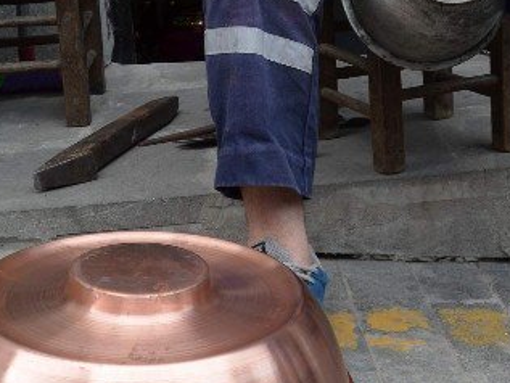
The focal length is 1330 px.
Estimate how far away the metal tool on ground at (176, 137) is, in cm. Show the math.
Edge pixels: (142, 145), (216, 136)
True size ≈ 17.5 cm
Size in pixels = √((216 − 142)² + (145 − 136)²) = 75 px
Depth = focal length × true size ÷ size in pixels = 1330 × 17.5 ÷ 75 = 310.3 cm
